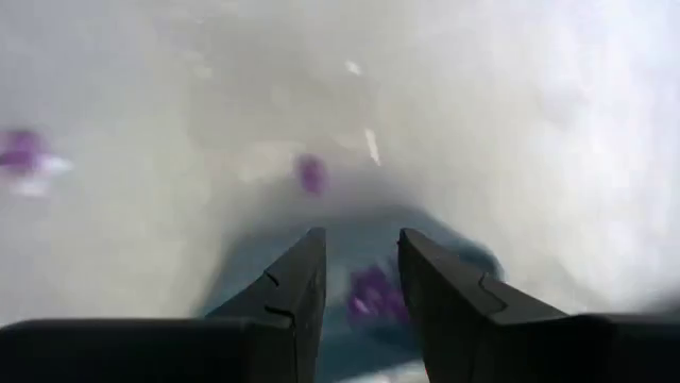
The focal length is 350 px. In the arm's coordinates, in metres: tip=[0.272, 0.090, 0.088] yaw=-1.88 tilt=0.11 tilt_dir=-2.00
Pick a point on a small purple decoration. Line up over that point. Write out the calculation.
Small purple decoration: pixel (310, 164)
Going straight down, the gripper lands at: (339, 161)
Gap right in the picture ≈ -0.016 m
Gap up in the picture ≈ -0.001 m
Picture right, in the arm's axes = (cos(yaw), sin(yaw)) = (cos(-1.88), sin(-1.88)) = (-0.304, -0.953)
Picture up, in the arm's axes = (-sin(yaw), cos(yaw)) = (0.953, -0.304)
Move = gap right * picture right + gap up * picture up = -0.016 * (-0.304, -0.953) + (-0.001) * (0.953, -0.304) = (0.004, 0.016) m
Goal = tip + move = (0.272, 0.090) + (0.004, 0.016) = (0.276, 0.106) m
Length of the move = sqrt(0.004^2 + 0.016^2) = 0.016 m
Lined up already (within 0.02 m)? 0.016 < 0.02, so yes
